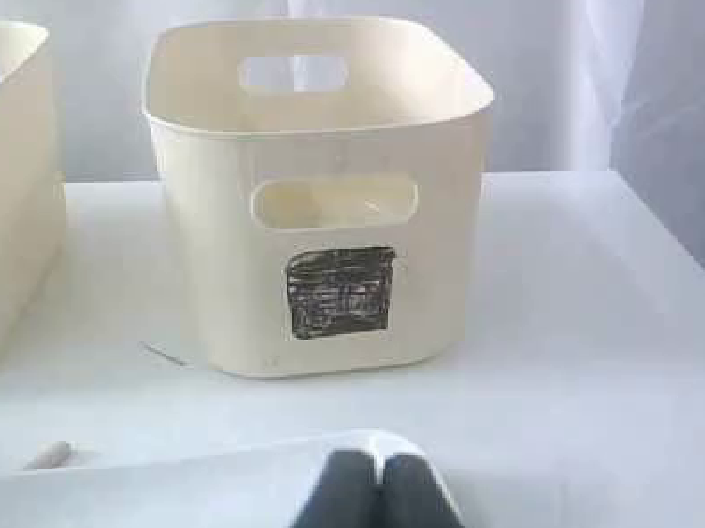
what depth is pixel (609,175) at 74.0 cm
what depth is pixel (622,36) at 72.2 cm
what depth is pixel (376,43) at 60.8 cm
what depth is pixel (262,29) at 59.8 cm
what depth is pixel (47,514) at 37.2 cm
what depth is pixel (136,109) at 74.6 cm
